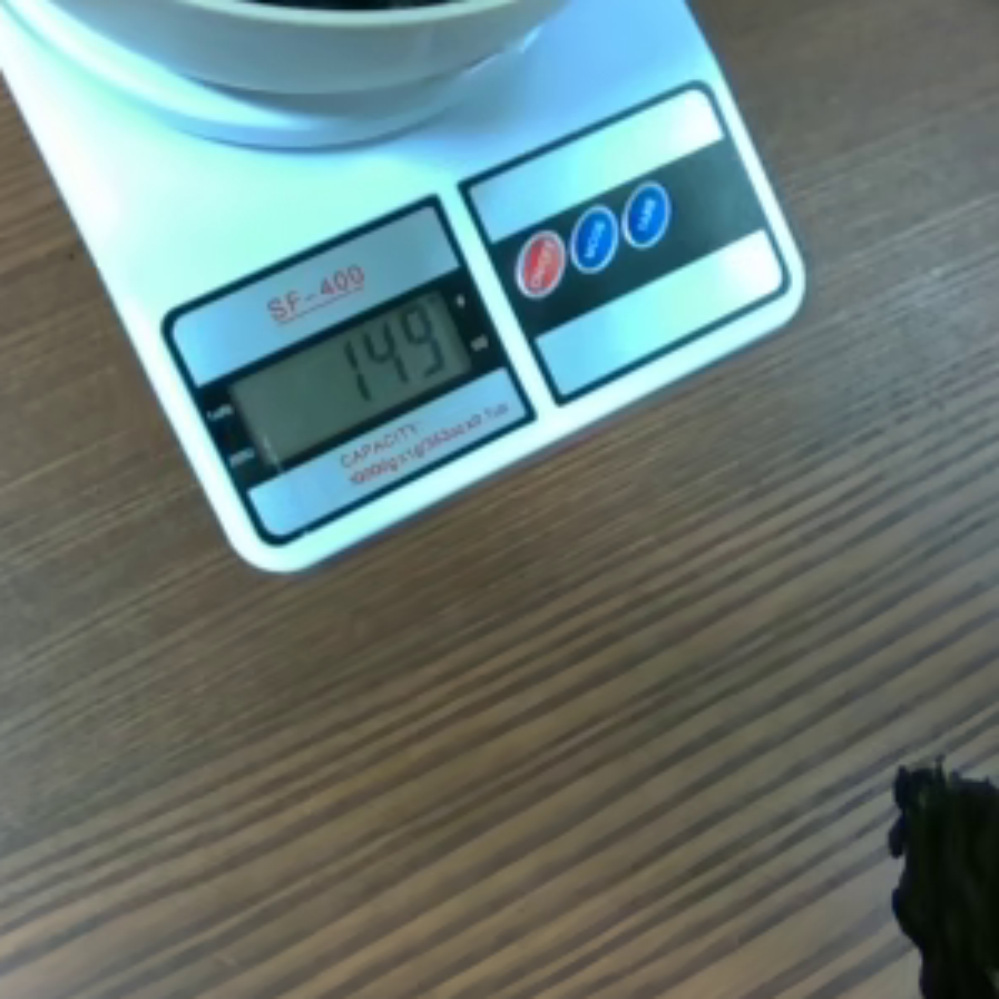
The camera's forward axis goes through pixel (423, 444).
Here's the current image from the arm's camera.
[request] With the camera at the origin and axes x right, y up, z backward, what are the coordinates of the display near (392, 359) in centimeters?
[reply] -0.7, 1.9, -24.2
